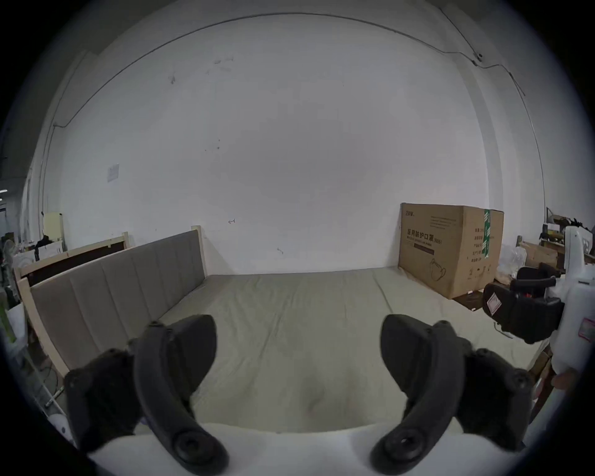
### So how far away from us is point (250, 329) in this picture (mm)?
630 mm

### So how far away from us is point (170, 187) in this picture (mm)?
1109 mm

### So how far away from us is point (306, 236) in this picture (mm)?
1214 mm

